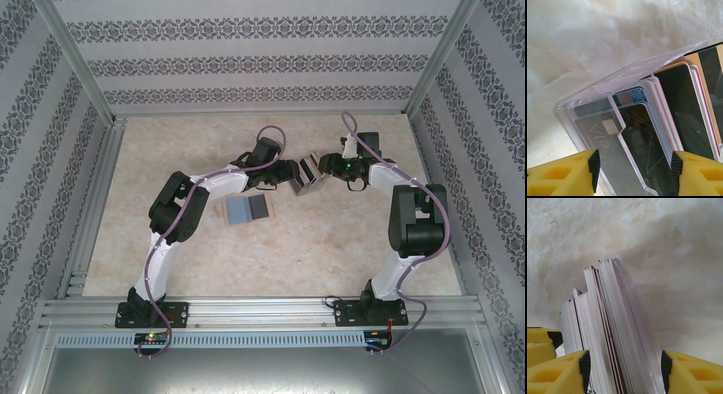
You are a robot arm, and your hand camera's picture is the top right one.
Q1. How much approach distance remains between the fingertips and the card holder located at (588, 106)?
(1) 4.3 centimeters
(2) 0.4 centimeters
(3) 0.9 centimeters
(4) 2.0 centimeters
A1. 4

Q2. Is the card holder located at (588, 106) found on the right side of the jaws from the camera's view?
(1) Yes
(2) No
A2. 2

